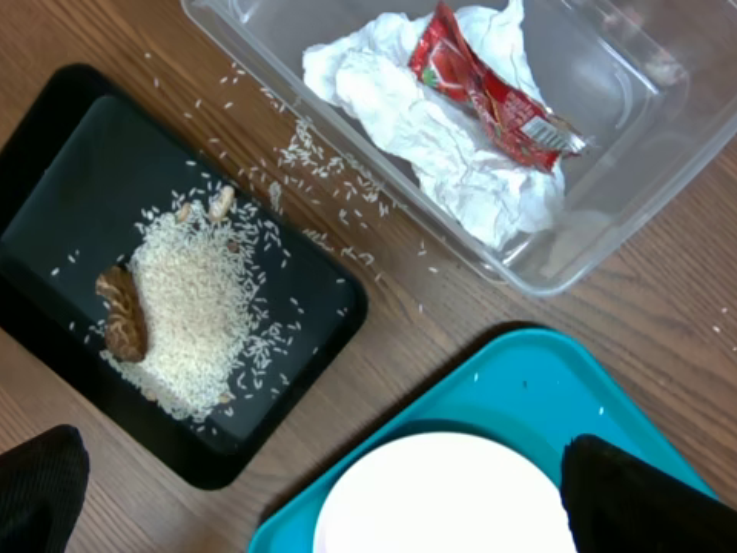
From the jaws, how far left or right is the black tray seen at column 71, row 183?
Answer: Roughly 0.196m left.
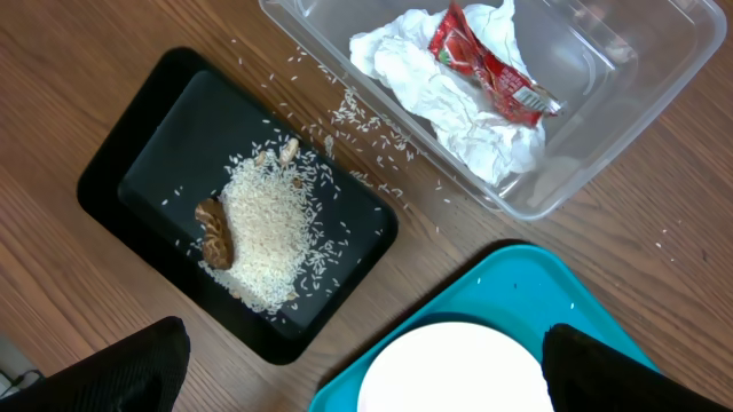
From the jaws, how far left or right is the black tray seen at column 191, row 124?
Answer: Roughly 0.180m left.
